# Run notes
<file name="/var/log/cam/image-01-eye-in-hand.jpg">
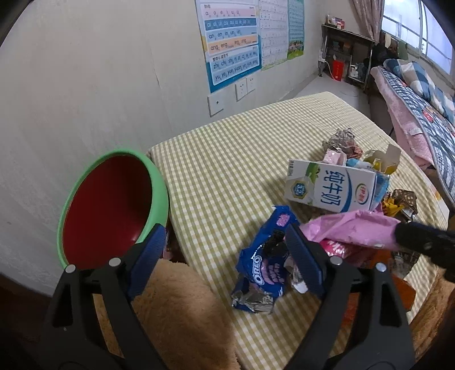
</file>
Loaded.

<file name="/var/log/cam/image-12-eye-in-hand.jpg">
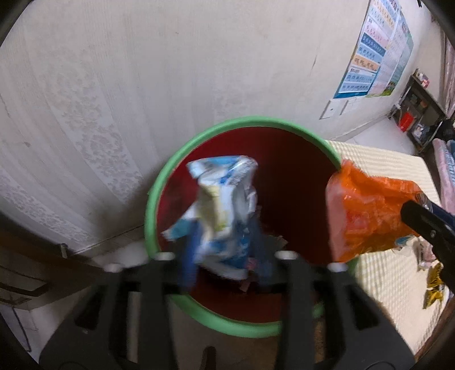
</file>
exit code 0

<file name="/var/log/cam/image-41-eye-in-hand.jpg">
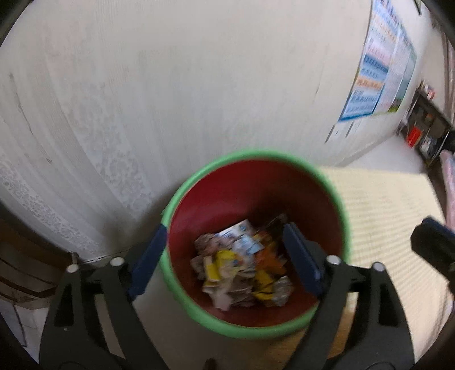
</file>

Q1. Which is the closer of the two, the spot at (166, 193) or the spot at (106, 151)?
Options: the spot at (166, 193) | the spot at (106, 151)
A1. the spot at (106, 151)

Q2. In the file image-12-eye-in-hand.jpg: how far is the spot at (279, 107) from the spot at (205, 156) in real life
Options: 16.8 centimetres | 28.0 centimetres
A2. 28.0 centimetres

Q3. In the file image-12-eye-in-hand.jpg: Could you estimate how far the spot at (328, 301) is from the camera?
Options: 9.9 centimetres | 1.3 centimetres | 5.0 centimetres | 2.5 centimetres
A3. 5.0 centimetres

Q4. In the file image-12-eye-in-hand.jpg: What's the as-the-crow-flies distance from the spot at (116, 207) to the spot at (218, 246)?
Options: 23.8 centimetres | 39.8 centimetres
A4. 39.8 centimetres

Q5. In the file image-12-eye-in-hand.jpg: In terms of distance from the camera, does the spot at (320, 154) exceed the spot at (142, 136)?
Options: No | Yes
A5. No

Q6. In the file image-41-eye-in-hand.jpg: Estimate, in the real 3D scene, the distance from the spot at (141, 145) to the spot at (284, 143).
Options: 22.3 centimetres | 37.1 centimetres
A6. 37.1 centimetres

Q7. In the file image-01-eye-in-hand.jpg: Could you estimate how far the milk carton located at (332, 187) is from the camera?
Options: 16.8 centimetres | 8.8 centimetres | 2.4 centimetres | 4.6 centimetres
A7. 16.8 centimetres

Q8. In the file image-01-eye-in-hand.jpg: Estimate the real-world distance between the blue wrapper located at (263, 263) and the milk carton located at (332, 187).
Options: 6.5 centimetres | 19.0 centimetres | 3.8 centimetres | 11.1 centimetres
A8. 11.1 centimetres

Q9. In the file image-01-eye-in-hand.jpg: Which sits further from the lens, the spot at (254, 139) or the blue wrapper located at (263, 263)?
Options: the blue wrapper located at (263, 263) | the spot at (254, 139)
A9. the spot at (254, 139)

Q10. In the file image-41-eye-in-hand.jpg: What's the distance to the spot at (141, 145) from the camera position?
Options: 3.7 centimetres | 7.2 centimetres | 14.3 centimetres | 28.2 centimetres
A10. 28.2 centimetres

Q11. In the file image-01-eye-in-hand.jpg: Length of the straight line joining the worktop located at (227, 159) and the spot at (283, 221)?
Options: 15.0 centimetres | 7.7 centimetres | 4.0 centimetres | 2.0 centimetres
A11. 15.0 centimetres

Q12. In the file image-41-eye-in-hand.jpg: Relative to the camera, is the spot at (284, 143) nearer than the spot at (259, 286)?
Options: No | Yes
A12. No

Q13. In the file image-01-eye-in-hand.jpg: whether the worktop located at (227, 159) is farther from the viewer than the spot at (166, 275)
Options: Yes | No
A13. Yes

